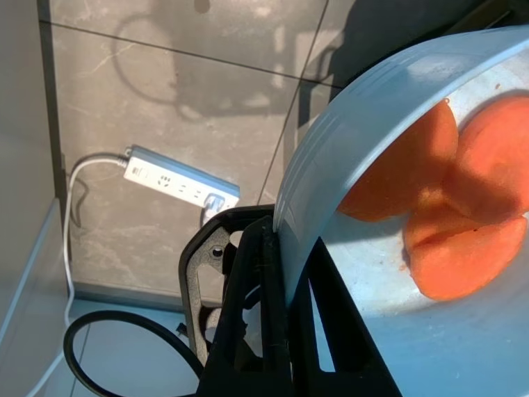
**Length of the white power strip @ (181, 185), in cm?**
My estimate is 20.8 cm.

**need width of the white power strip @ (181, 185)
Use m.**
That'd be about 0.060 m.

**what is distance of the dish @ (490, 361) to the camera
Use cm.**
I'd estimate 15.1 cm.

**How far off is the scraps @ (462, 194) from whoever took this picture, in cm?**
About 13.3 cm from the camera.

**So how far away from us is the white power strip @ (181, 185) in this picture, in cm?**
Approximately 81.1 cm.

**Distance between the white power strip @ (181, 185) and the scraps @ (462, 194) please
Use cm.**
Best guess: 70.8 cm.

